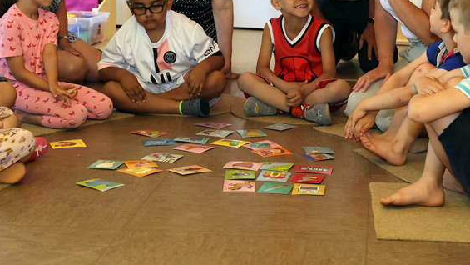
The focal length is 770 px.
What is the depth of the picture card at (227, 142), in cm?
274.8
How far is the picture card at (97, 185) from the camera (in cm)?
225.1
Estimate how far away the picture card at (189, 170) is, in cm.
240.0
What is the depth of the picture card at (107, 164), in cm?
244.1
